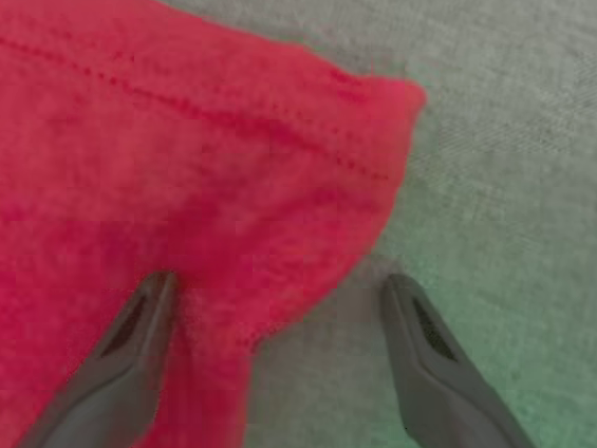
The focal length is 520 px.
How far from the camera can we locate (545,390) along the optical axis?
4.62 inches

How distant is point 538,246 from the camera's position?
121 mm

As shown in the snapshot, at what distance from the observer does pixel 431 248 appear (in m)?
0.115

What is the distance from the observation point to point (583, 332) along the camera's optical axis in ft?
0.394

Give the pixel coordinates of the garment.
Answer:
[271, 164]

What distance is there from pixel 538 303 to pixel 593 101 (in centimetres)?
5.0

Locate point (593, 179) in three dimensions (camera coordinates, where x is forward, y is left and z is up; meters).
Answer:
(0.125, -0.068, 0.011)

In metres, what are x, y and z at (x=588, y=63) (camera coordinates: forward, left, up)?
(0.128, -0.070, 0.039)

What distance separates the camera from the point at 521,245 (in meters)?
0.121

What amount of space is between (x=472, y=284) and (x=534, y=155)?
34 millimetres

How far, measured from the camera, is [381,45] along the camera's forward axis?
0.122 m

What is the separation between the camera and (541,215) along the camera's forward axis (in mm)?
123

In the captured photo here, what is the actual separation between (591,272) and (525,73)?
0.159 feet

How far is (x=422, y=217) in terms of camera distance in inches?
4.51
